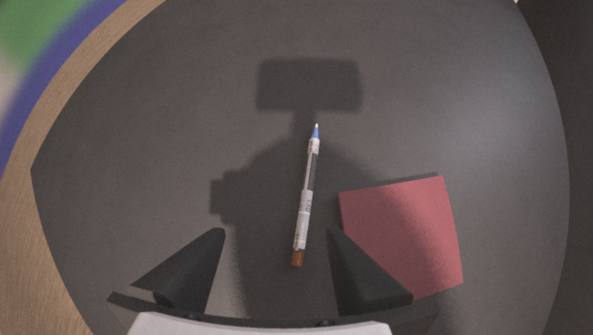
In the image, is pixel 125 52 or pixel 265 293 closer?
pixel 265 293

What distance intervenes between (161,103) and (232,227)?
0.168 metres

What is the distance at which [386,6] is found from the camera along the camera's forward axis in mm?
256

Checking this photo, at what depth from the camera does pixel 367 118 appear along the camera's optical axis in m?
0.184

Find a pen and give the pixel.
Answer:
(306, 201)

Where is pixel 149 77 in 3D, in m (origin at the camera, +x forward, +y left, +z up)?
(0.238, 0.199, 0.121)

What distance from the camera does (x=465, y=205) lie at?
0.147m

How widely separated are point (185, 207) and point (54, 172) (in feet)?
0.990

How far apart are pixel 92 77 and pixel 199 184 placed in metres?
0.383

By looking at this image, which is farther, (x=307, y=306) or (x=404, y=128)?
(x=404, y=128)

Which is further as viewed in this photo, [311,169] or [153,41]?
[153,41]

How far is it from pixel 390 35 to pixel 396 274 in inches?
10.30

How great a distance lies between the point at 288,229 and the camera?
155 mm

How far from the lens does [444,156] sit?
16.4 cm

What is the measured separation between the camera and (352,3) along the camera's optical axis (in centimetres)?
26.0

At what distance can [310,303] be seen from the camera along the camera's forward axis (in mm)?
135

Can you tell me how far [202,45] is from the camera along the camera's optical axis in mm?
248

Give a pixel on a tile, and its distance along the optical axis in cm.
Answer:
(407, 232), 13.8 cm

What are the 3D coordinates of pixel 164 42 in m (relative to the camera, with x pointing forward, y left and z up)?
(0.269, 0.208, 0.198)
